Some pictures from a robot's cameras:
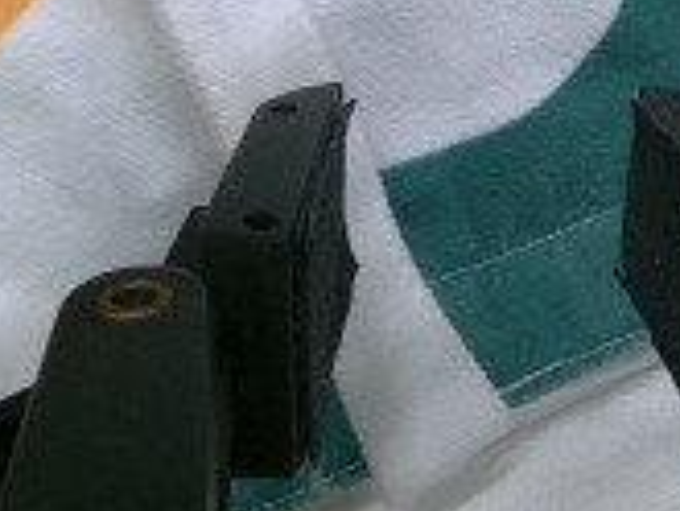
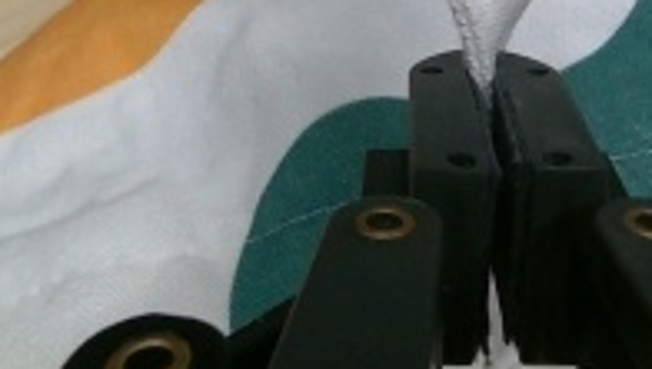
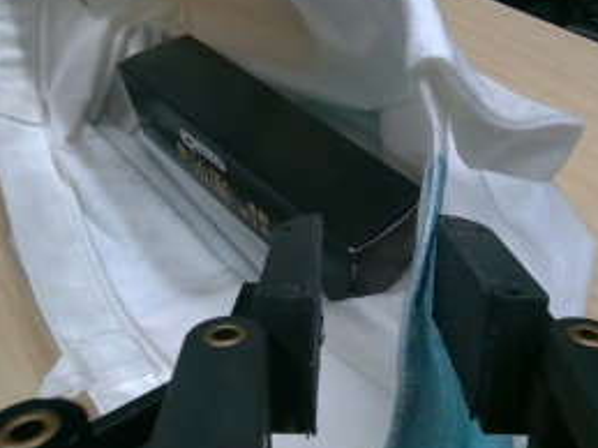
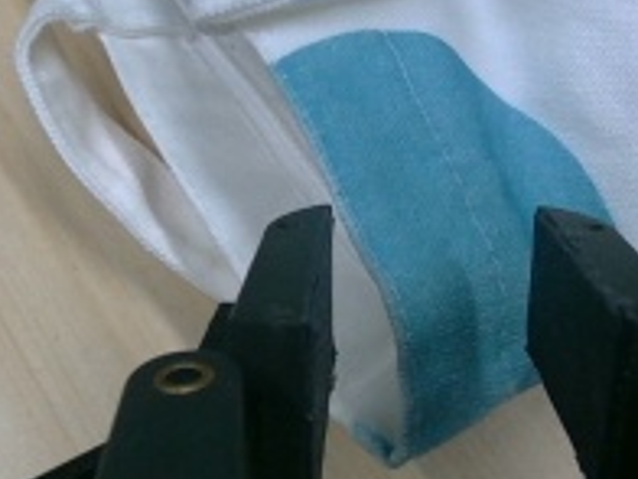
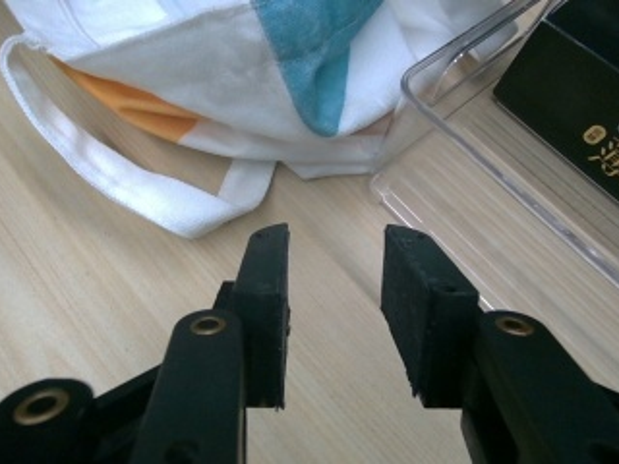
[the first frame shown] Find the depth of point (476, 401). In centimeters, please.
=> 14.3 cm
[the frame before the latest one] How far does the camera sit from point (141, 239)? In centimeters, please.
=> 17.4 cm
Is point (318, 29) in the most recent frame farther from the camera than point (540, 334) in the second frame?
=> yes
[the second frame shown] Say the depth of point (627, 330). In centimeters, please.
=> 6.6 cm
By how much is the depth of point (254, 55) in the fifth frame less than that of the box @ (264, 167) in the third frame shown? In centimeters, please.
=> 8.9 cm
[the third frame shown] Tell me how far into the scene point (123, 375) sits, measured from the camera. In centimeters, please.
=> 20.2 cm
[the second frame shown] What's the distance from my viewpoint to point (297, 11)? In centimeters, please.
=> 21.7 cm
